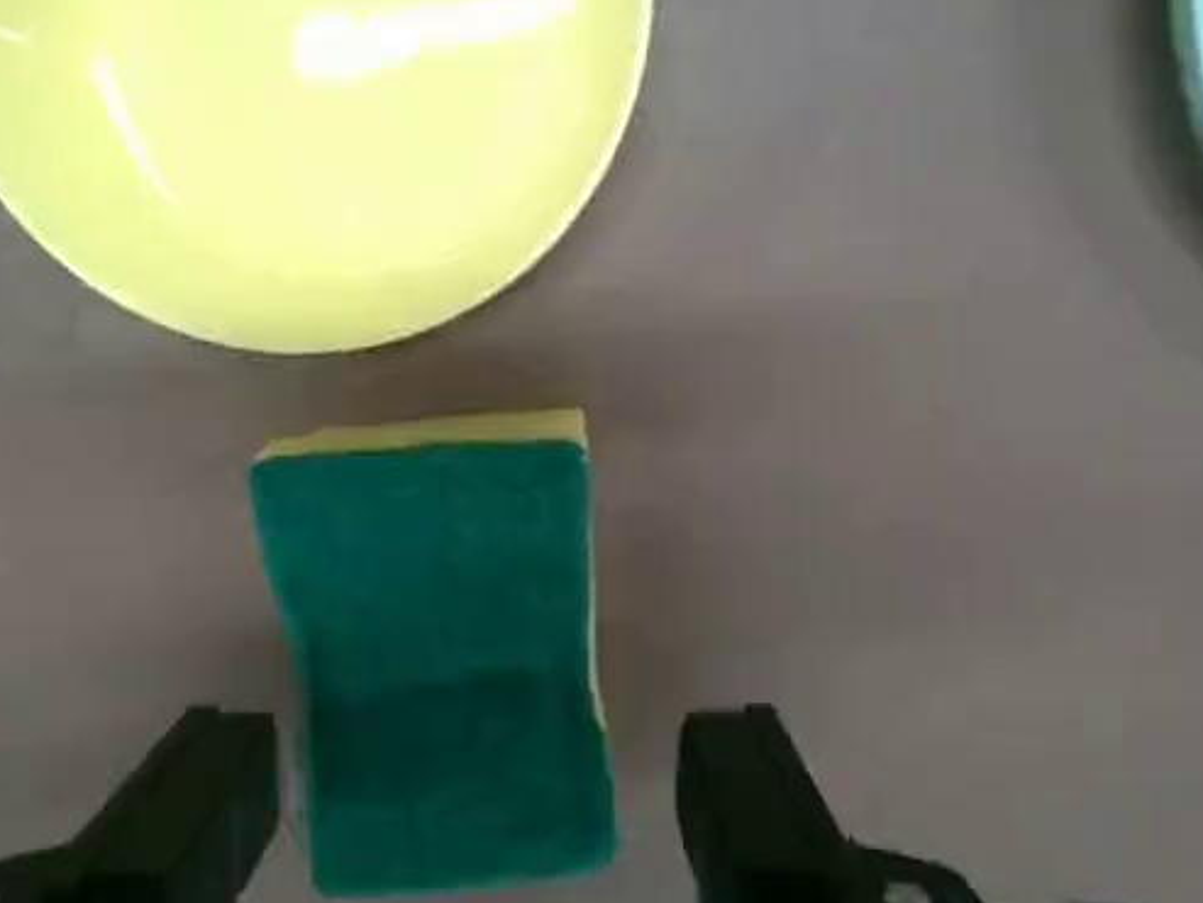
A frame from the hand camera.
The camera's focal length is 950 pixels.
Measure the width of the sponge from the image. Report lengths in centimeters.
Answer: 6.2 centimetres
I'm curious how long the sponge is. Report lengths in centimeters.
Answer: 9.9 centimetres
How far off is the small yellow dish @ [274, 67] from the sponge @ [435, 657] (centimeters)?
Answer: 12.4 centimetres
